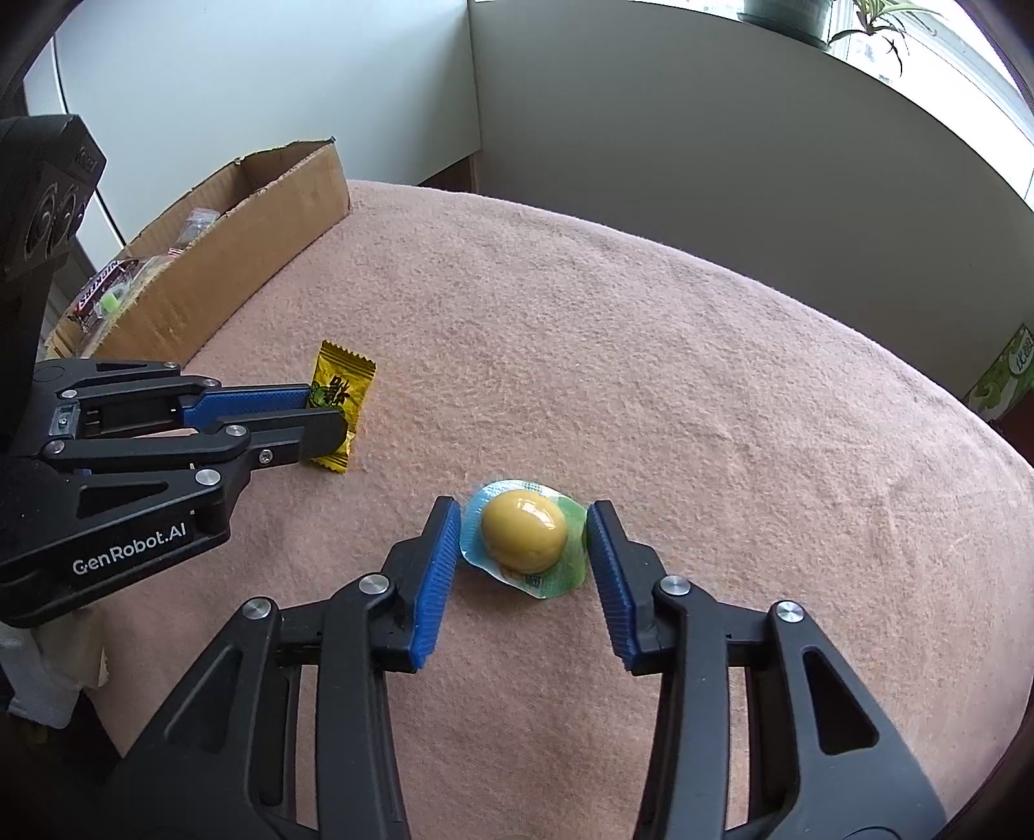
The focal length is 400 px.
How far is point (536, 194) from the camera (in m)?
0.687
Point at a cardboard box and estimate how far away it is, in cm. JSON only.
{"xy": [278, 199], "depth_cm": 19.6}
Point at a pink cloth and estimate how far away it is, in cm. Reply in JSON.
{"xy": [751, 439], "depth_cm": 14.4}
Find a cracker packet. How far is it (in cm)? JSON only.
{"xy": [342, 377], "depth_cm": 14.4}
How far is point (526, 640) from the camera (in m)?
0.108
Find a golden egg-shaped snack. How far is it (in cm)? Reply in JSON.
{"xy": [522, 523], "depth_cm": 11.0}
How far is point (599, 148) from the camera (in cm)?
55.5
